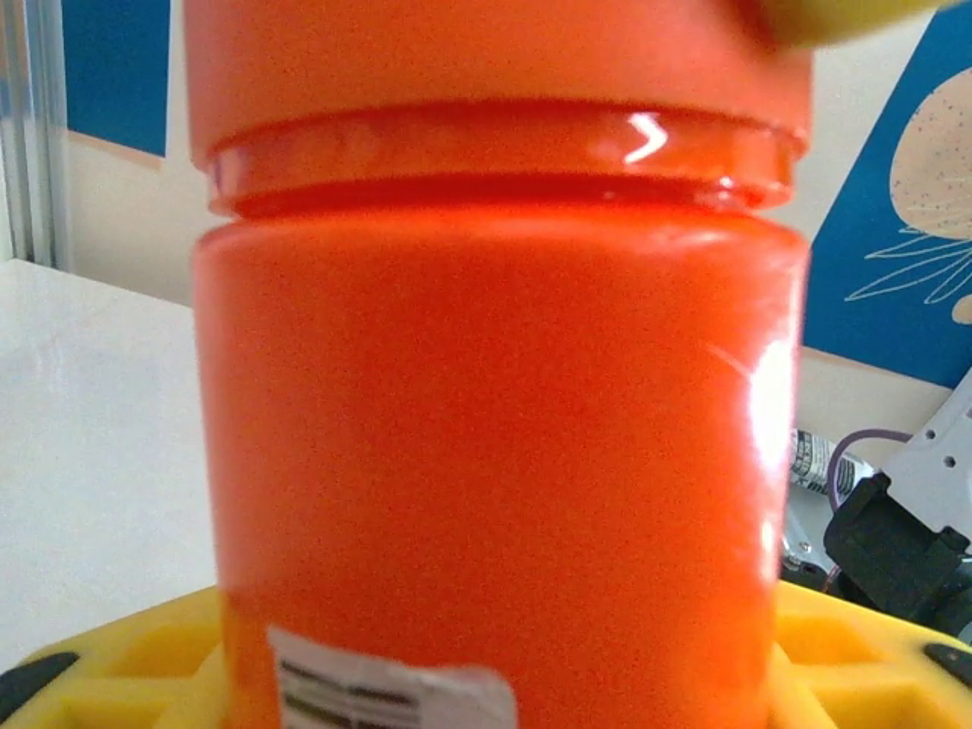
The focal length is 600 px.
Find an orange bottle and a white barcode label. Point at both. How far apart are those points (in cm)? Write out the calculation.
Orange bottle: at (497, 299), depth ≈ 4.6 cm
White barcode label: at (331, 687), depth ≈ 5.3 cm
Difference across the image ≈ 3.7 cm
Depth difference = 5.3 - 4.6 = 0.7 cm
Total distance = √(difference across the image² + depth difference²) = √(3.7² + 0.7²) = 3.8 cm
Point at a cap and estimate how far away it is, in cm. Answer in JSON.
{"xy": [271, 64], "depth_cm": 4.7}
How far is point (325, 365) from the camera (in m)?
0.049
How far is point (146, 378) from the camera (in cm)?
49.0
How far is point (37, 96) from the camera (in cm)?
56.6
